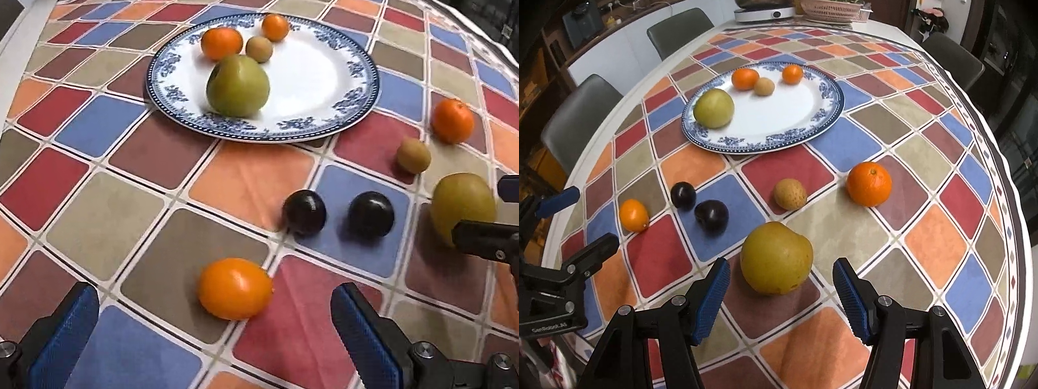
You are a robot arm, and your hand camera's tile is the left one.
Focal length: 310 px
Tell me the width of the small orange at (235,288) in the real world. 3.8 cm.
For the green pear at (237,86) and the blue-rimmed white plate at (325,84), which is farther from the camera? The blue-rimmed white plate.
